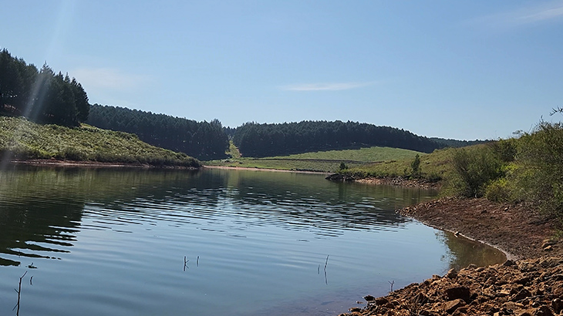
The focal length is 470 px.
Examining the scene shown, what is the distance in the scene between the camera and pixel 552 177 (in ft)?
74.9

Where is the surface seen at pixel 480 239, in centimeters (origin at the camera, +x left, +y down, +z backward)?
(-1149, 469, -2712)

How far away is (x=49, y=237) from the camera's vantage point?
20404 mm

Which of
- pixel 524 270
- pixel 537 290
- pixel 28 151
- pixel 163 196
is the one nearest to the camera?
pixel 537 290

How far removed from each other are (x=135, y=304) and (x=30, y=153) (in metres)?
76.5

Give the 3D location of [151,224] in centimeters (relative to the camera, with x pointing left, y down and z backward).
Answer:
(735, 378, -2642)

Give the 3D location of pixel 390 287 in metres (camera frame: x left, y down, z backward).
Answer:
(-3.65, 4.35, -15.69)

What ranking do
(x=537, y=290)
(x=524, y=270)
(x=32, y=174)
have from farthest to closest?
(x=32, y=174)
(x=524, y=270)
(x=537, y=290)

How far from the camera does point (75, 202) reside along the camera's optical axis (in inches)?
1326

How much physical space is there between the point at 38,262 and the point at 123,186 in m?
36.6

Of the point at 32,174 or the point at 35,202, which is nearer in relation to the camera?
the point at 35,202

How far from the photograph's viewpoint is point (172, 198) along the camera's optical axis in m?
43.1

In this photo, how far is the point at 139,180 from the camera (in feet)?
209

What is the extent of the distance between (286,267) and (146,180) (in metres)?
50.9

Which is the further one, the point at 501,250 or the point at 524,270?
the point at 501,250

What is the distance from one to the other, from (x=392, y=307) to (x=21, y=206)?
2544 centimetres

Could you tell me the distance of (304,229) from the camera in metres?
28.8

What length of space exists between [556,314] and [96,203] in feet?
102

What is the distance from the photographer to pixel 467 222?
107ft

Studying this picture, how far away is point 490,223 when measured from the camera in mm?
30481

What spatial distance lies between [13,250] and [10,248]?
0.46 metres

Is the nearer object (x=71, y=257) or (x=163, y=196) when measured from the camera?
(x=71, y=257)

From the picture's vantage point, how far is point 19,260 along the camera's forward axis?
15613 mm
